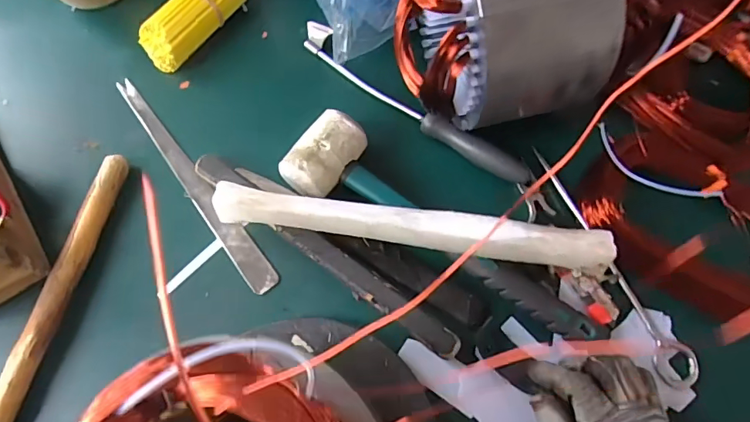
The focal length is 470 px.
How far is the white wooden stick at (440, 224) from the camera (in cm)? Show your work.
Opposite edges: (212, 202), (617, 252)
Actual span across the line of sight ≈ 30.6 cm
Apparent span = sqrt((617 - 212)^2 + (252 - 202)^2) = 408 px
Depth = focal length * actual span / apparent span = 470 * 30.6 / 408 = 35.2 cm
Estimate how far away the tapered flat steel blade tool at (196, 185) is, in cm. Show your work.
Opposite edges: (126, 78), (269, 289)
Actual span across the line of sight ≈ 23.0 cm
Apparent span = sqrt((269 - 126)^2 + (289 - 78)^2) = 255 px
Depth = focal length * actual span / apparent span = 470 * 23.0 / 255 = 42.4 cm
